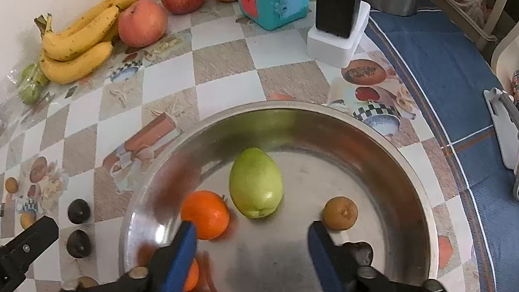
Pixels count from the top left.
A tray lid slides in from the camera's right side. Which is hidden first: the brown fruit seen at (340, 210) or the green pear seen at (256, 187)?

the brown fruit

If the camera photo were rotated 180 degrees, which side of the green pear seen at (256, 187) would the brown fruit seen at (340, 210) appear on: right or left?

left

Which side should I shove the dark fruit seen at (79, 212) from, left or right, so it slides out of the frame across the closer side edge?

right

